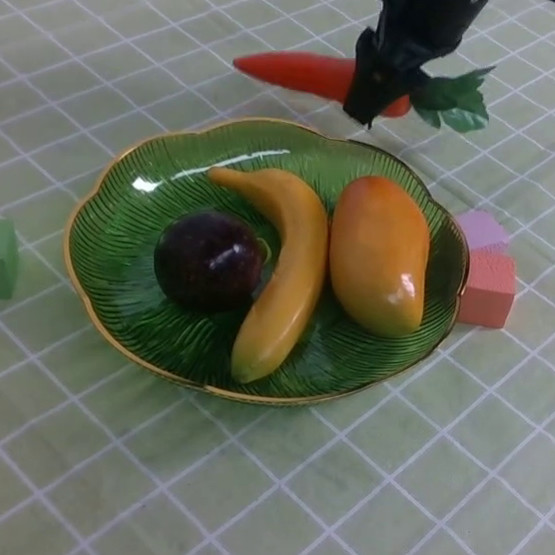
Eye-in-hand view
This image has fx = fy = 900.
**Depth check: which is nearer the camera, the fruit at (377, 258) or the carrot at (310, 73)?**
The fruit sits closer.

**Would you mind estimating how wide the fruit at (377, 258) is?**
I'd say 5.8cm.

